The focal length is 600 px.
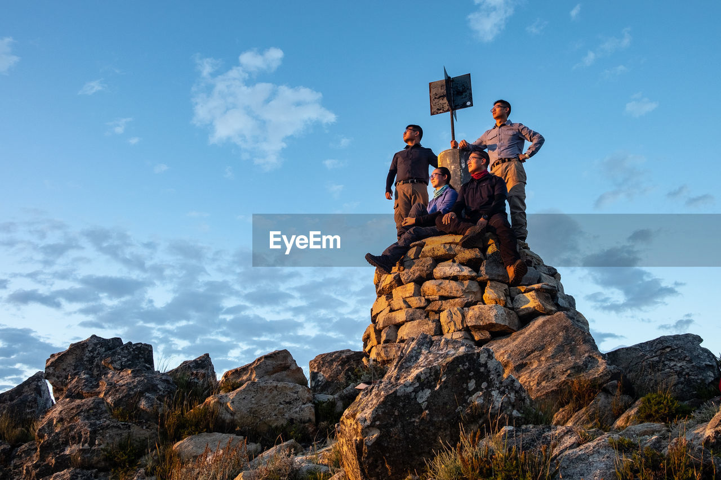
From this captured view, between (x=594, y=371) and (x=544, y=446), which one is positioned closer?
(x=544, y=446)

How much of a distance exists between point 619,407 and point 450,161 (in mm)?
7305

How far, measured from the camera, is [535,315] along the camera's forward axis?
34.6 feet

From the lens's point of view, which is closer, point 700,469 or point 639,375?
point 700,469

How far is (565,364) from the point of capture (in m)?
8.51

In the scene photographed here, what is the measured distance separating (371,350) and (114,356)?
468 cm

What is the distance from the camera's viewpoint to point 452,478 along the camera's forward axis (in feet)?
15.6

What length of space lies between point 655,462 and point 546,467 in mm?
772

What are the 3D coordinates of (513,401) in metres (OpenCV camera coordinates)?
(1.49, 1.57, 5.77)

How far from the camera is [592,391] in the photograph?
8008 mm

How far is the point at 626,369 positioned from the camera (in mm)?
9000

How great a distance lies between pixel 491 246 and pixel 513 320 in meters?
1.72

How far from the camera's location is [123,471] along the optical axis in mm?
7574

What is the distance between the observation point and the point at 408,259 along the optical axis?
12.1 meters

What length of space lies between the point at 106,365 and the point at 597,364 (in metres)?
7.96

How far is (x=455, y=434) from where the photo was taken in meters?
5.46

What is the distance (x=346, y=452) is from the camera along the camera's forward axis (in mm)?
5609

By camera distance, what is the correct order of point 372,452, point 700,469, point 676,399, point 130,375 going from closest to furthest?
point 700,469 → point 372,452 → point 676,399 → point 130,375

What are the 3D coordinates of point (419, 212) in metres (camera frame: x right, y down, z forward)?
(1.25, -0.57, 12.53)

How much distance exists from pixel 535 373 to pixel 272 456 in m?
3.99

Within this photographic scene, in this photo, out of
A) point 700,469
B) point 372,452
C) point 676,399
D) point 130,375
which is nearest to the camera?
point 700,469

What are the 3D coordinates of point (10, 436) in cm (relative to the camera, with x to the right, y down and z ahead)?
(-533, 299, 908)
